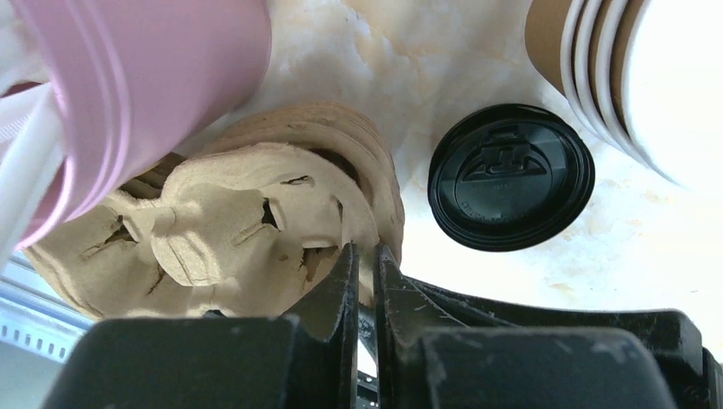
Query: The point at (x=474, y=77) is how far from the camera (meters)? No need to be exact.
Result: 0.22
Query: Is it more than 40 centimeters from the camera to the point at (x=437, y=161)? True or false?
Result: false
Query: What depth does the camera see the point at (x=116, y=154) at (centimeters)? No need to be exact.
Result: 11
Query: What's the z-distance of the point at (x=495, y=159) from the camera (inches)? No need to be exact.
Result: 9
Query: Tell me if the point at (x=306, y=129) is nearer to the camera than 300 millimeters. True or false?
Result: true
